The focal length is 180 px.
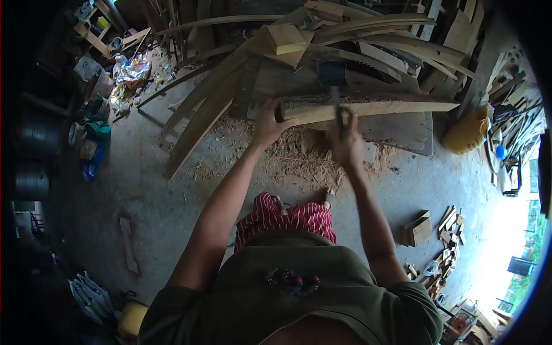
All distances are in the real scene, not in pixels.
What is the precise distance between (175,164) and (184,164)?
5.77 inches

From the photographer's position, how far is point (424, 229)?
1.122 metres

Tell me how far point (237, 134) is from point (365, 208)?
1197mm

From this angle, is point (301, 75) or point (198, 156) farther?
point (198, 156)

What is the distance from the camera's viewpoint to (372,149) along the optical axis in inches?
49.05

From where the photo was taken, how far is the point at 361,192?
350 mm

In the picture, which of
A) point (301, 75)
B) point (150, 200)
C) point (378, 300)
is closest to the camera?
point (378, 300)

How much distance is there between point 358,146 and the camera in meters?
0.359

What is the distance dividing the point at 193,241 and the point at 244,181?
163mm

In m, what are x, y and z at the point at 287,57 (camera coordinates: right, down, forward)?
(0.019, -0.381, 0.484)

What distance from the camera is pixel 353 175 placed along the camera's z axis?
355 millimetres

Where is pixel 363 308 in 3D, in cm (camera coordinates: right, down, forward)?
(9.1, 14.9, 13.8)

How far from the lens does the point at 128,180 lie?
1.263 meters

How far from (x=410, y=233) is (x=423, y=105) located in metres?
1.270

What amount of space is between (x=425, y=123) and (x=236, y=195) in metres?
0.726

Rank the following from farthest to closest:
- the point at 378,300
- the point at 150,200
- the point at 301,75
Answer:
the point at 150,200 → the point at 301,75 → the point at 378,300

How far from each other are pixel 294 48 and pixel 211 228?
0.555m

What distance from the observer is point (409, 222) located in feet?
4.254

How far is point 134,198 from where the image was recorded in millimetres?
1261

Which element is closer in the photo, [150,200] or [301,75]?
[301,75]

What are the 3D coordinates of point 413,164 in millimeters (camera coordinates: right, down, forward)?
(1278, -97, 1356)

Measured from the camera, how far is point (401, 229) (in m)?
1.288
